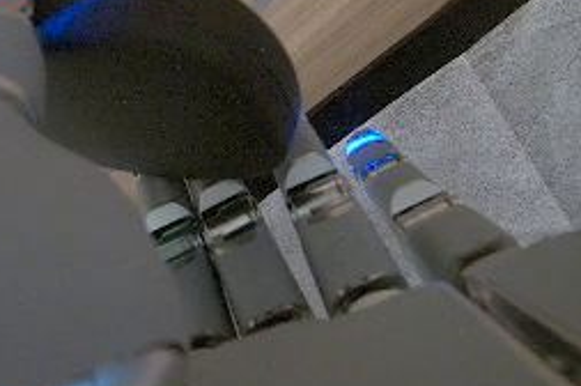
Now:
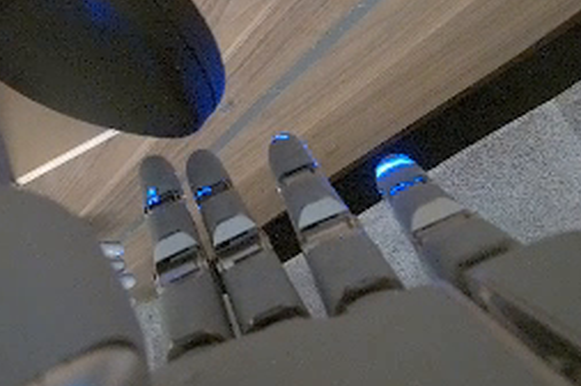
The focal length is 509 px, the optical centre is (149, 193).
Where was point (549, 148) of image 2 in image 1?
[462, 98]
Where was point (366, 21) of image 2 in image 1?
out of view
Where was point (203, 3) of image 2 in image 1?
out of view
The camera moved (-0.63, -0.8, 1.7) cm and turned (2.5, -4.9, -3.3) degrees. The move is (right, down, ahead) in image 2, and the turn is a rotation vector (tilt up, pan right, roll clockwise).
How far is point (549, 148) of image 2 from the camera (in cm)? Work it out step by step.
Match in image 1: (462, 98)
Lens distortion: small, but non-square pixels can throw off triangulation
Depth ≈ 44.1 cm
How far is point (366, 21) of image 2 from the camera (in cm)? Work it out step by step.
Match in image 1: out of view, so can't triangulate
Depth ≈ 38.0 cm
